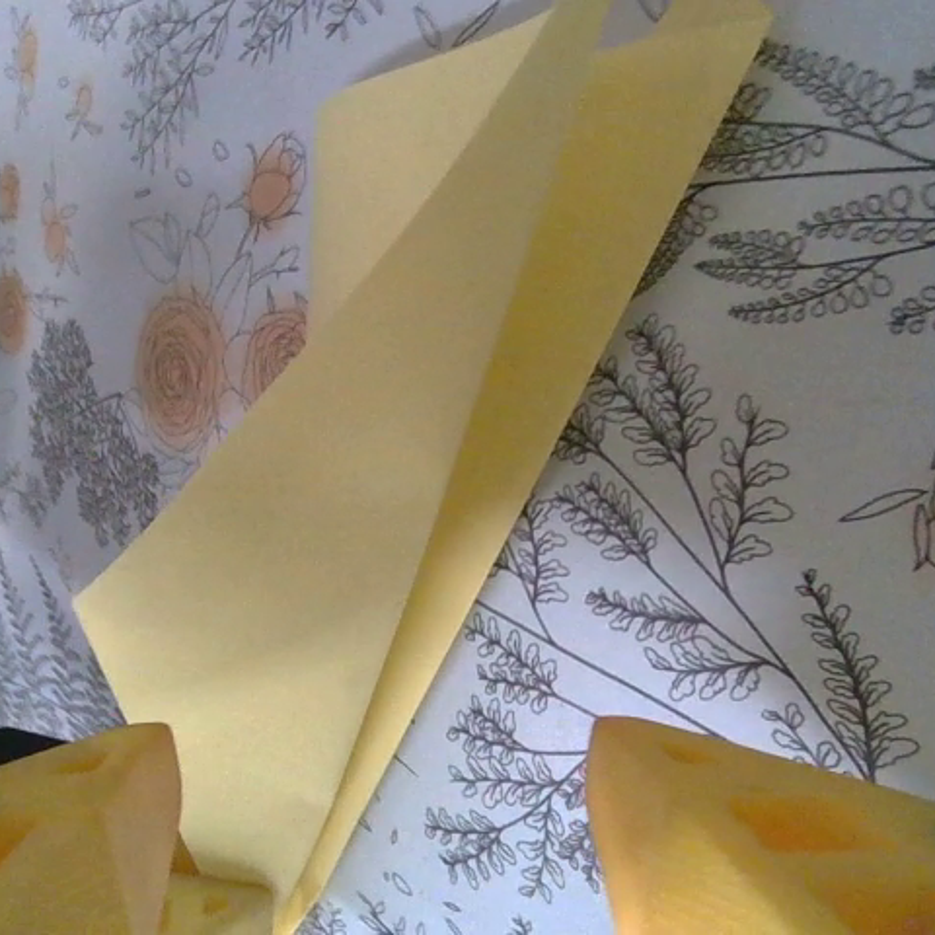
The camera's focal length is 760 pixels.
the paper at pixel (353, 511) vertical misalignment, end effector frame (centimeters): up: 1.4
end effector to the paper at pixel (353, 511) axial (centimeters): 3.8
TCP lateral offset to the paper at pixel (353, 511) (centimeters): left: 0.4
